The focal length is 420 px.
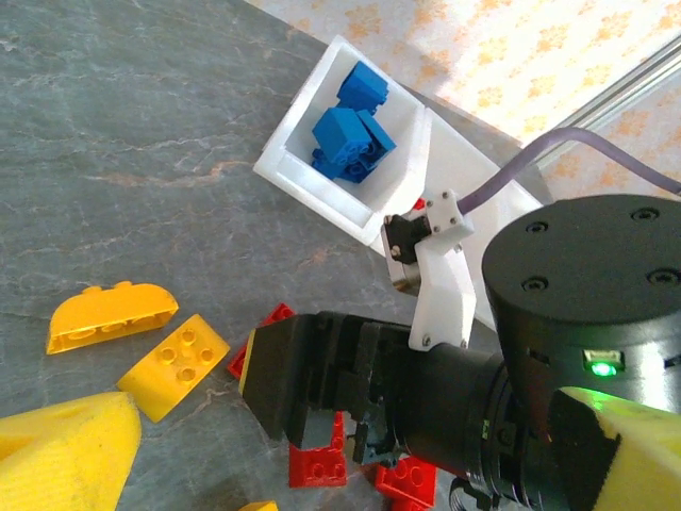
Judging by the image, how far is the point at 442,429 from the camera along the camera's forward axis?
173mm

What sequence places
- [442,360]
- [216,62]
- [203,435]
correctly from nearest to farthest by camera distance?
[442,360]
[203,435]
[216,62]

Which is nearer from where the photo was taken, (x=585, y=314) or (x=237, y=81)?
(x=585, y=314)

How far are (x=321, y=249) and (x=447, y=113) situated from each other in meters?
0.439

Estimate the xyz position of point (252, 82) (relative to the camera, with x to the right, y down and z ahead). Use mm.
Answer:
(-86, -181, 433)

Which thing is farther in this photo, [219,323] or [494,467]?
[219,323]

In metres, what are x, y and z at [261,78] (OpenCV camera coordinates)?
(-0.079, -0.190, 0.445)

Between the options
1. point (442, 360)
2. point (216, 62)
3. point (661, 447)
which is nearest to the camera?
point (661, 447)

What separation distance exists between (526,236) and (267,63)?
1.375ft

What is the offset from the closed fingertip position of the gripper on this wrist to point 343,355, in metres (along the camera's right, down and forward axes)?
(0.002, 0.010, 0.095)

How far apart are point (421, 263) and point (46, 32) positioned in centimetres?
33.6

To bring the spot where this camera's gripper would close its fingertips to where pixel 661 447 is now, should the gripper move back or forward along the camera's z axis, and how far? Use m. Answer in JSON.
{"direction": "back", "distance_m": 0.030}

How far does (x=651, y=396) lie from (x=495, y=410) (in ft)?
0.225

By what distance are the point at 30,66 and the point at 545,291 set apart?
36.2cm

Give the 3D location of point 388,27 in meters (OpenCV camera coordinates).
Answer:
(0.076, -0.327, 0.593)

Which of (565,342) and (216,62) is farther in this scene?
(216,62)

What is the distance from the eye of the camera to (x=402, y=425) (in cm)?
18.8

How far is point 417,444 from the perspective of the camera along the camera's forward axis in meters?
0.184

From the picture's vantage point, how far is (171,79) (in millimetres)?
370

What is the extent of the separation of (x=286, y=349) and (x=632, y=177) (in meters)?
0.783

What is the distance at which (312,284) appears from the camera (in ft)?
1.149

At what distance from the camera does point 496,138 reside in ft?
2.495

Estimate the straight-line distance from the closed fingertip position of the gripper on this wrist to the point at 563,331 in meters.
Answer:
0.056

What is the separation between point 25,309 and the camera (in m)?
0.226

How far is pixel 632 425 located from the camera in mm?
70

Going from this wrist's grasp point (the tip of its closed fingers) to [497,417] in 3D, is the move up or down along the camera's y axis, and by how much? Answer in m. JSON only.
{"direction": "down", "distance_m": 0.027}

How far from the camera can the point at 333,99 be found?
0.465m
